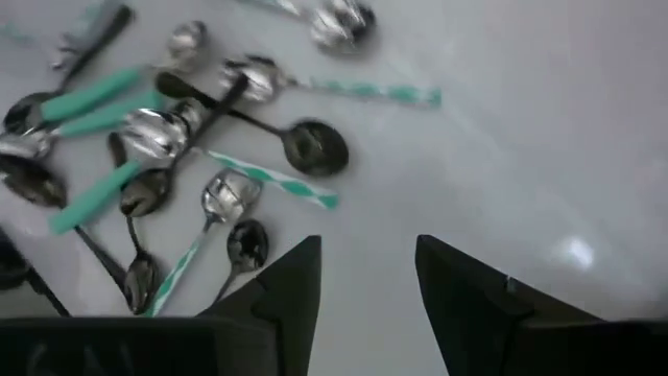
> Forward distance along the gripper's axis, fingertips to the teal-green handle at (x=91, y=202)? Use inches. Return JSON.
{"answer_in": 7.5}
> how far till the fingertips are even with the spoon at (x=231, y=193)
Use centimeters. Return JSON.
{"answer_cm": 17.0}
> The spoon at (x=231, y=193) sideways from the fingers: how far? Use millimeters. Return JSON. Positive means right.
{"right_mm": -99}
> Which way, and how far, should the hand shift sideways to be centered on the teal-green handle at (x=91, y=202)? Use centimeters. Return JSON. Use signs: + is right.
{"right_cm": -23.8}
